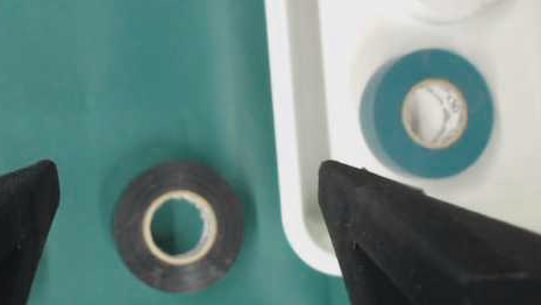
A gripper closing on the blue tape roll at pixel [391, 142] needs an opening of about 2.8 inches.
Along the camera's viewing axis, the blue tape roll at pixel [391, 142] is 15.7 inches out.
